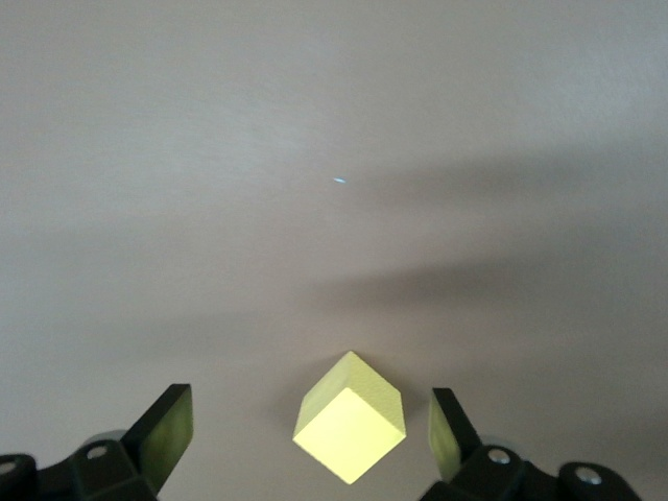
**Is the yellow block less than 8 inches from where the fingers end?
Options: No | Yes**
Yes

